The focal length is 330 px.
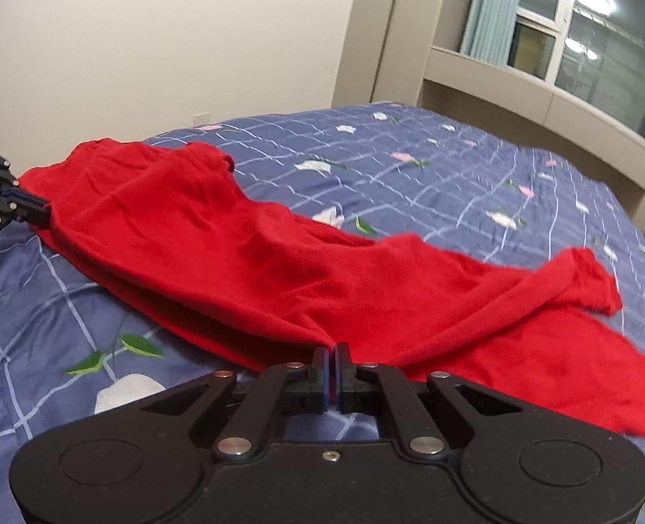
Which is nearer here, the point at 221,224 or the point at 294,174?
the point at 221,224

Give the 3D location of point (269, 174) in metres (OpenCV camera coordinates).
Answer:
(-0.066, -0.108, 0.397)

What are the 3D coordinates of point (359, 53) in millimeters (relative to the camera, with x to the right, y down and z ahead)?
(204, -1218, 1637)

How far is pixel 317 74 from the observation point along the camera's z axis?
5.435 feet

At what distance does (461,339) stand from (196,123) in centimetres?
139.1

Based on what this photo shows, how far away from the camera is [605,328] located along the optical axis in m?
0.229

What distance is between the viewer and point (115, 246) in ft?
0.732

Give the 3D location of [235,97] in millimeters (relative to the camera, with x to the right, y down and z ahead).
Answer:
(-402, -752, 1337)

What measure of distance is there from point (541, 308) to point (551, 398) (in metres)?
0.096

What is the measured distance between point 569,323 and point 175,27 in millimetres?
1411

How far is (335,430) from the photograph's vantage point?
0.509 ft

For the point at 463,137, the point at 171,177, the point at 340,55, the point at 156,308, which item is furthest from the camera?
the point at 340,55

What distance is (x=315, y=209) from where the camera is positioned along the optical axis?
335 millimetres

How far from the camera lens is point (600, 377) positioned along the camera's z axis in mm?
183

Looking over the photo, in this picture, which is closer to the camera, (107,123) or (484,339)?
(484,339)

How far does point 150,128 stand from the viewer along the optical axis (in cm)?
109.7

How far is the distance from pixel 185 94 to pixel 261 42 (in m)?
0.448

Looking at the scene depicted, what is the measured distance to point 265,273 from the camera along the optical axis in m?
0.228

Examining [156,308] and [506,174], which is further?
[506,174]

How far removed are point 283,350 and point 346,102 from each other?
6.434 feet

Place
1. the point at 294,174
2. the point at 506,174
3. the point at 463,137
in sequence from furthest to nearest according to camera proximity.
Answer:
the point at 463,137 → the point at 506,174 → the point at 294,174

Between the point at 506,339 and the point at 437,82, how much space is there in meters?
1.692

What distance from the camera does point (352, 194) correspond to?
38.7 centimetres
